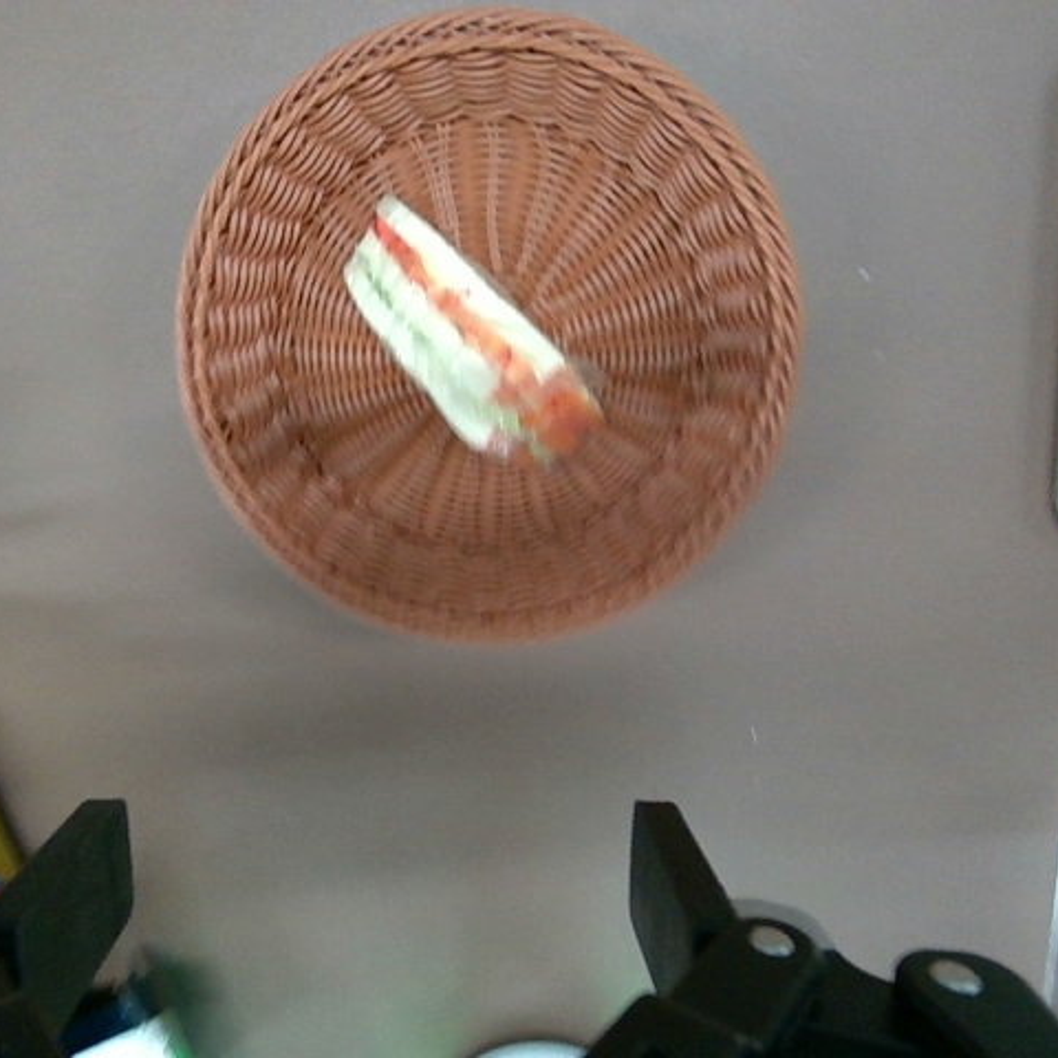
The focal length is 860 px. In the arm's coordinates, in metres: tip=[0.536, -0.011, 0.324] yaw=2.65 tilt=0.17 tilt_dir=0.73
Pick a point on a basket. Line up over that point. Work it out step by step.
Basket: pixel (272, 472)
Where the gripper would land: (458, 448)
Error right in the image ≈ -0.096 m
Error up in the image ≈ -0.007 m
Image right, in the arm's axes = (cos(yaw), sin(yaw)) = (cos(2.65), sin(2.65)) = (-0.882, 0.472)
Image up, in the arm's axes = (-sin(yaw), cos(yaw)) = (-0.472, -0.882)
Move = error right · image right + error up · image up = -0.096 · (-0.882, 0.472) + (-0.007) · (-0.472, -0.882) = (0.088, -0.039) m
Target = tip + move = (0.536, -0.011) + (0.088, -0.039) = (0.624, -0.050) m
Distance to move = √(0.088² + (-0.039)²) = 0.096 m
Lined up to begin with (within 0.02 m)? 0.096 ≥ 0.02, so no
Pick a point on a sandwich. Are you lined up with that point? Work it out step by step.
Sandwich: pixel (468, 362)
Where the gripper would land: (458, 448)
Error right in the image ≈ 0.009 m
Error up in the image ≈ 0.059 m
Image right, in the arm's axes = (cos(yaw), sin(yaw)) = (cos(2.65), sin(2.65)) = (-0.882, 0.472)
Image up, in the arm's axes = (-sin(yaw), cos(yaw)) = (-0.472, -0.882)
Move = error right · image right + error up · image up = 0.009 · (-0.882, 0.472) + 0.059 · (-0.472, -0.882) = (-0.036, -0.048) m
Target = tip + move = (0.536, -0.011) + (-0.036, -0.048) = (0.500, -0.059) m
Distance to move = √((-0.036)² + (-0.048)²) = 0.060 m
Lined up (within 0.02 m)? 0.060 ≥ 0.02, so no
